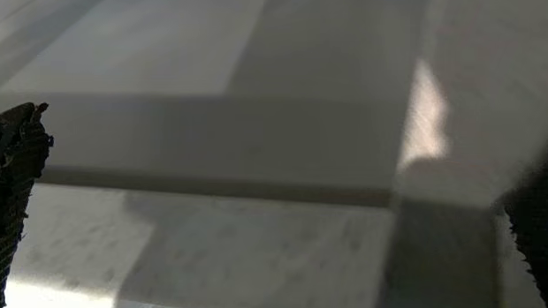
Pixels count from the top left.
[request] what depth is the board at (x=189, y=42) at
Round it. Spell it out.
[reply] twelve inches
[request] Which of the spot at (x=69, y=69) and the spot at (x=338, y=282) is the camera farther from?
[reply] the spot at (x=69, y=69)
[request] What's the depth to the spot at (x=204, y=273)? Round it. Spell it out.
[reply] five inches
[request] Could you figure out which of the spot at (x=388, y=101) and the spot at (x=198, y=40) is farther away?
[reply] the spot at (x=198, y=40)
